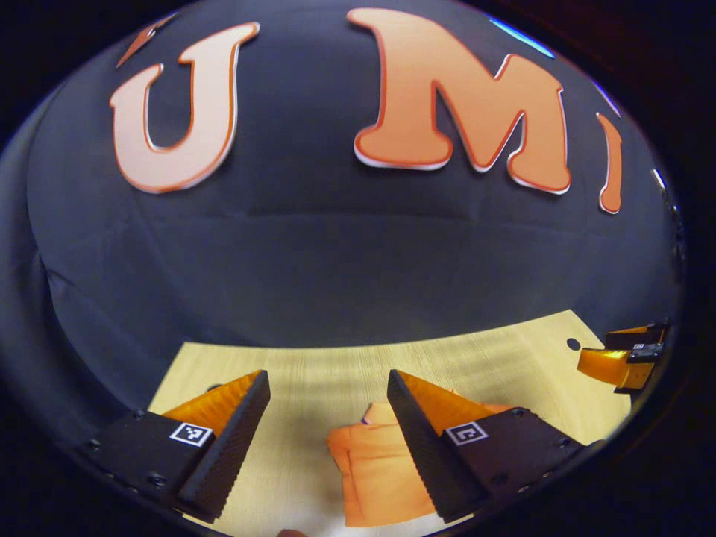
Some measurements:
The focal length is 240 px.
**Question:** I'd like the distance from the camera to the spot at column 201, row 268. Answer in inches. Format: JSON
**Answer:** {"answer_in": 12.3}

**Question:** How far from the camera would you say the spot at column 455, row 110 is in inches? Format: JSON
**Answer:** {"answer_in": 8.4}

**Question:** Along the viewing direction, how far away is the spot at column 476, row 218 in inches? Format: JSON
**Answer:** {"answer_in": 12.4}

